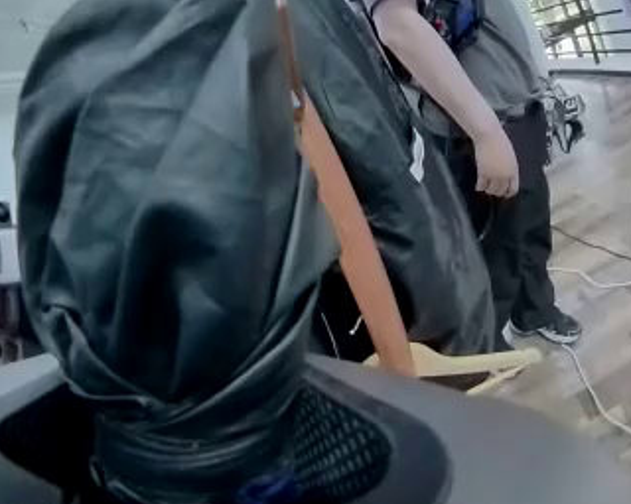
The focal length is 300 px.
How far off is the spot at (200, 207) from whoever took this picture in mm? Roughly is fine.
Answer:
~60 mm
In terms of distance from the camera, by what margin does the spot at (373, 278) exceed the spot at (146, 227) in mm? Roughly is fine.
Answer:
~201 mm
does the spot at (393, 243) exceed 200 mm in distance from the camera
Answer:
yes
